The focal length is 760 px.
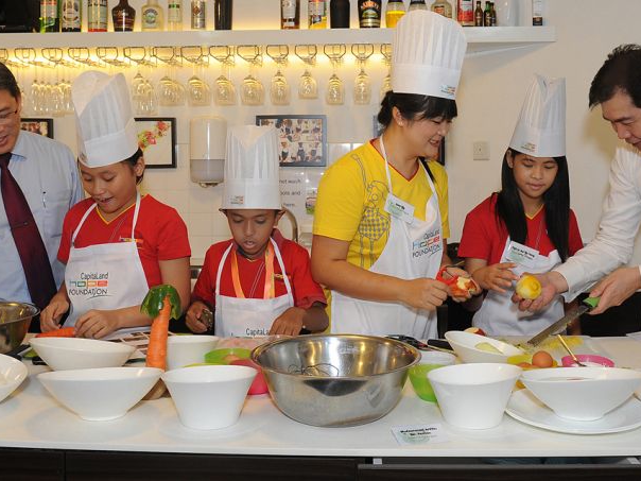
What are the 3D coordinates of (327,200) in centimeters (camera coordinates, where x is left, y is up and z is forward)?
(-2, 12, 230)

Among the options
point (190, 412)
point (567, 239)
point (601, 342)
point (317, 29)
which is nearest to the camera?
point (190, 412)

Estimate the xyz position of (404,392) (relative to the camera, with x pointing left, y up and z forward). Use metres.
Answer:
(-0.20, -0.36, 1.80)

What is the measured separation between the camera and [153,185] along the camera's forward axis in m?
4.39

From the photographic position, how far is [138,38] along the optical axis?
3975 millimetres

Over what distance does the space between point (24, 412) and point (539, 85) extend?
6.77ft

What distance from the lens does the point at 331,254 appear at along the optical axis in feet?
7.54

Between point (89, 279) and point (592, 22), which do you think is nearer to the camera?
point (89, 279)

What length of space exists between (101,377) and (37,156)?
56.5 inches

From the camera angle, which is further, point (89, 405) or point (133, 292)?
point (133, 292)

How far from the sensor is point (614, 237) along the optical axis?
8.61 feet

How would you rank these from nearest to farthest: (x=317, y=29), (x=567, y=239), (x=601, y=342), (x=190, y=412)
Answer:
(x=190, y=412) < (x=601, y=342) < (x=567, y=239) < (x=317, y=29)

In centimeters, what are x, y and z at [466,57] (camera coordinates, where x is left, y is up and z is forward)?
(-81, 101, 418)

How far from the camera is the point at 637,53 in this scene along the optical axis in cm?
224

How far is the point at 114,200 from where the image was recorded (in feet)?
7.91

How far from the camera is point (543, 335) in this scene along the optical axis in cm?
210

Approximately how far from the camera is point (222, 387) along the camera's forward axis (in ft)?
4.92

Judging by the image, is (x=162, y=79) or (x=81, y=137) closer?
(x=81, y=137)

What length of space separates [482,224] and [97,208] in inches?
54.5

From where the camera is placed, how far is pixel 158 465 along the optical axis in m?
1.47

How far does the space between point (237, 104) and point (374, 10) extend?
0.96m

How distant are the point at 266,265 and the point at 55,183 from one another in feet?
2.76

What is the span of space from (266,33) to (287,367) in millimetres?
2542
